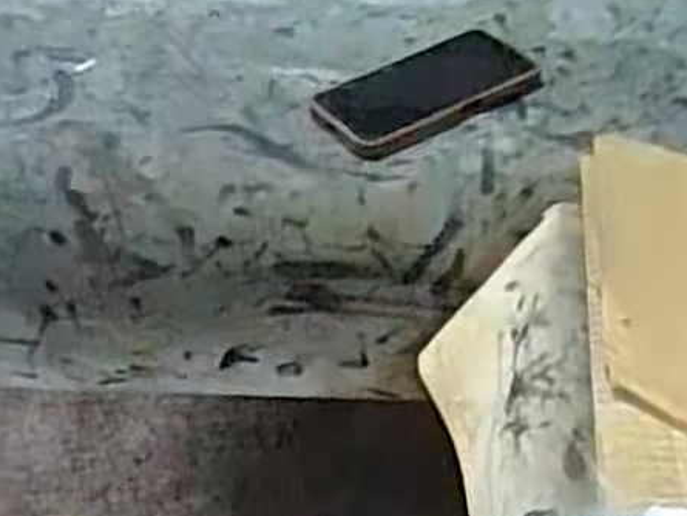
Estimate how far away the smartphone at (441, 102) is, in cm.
80.1
